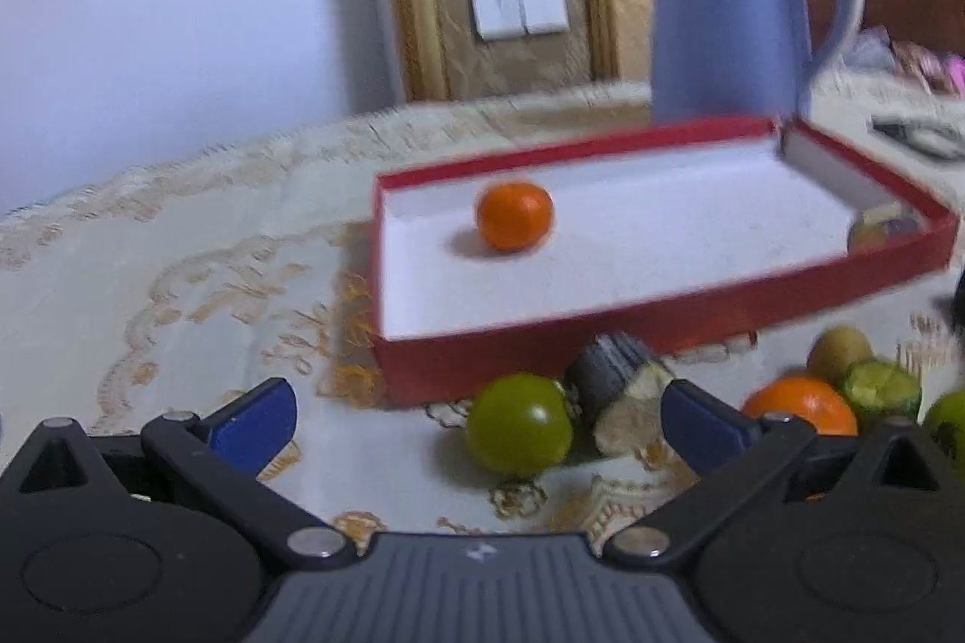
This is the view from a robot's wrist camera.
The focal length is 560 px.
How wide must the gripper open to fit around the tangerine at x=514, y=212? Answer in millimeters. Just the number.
43
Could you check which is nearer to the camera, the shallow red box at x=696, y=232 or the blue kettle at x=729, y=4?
shallow red box
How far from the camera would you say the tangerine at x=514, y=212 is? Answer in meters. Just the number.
0.302
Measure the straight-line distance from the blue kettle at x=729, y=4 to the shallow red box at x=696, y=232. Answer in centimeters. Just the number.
21.4
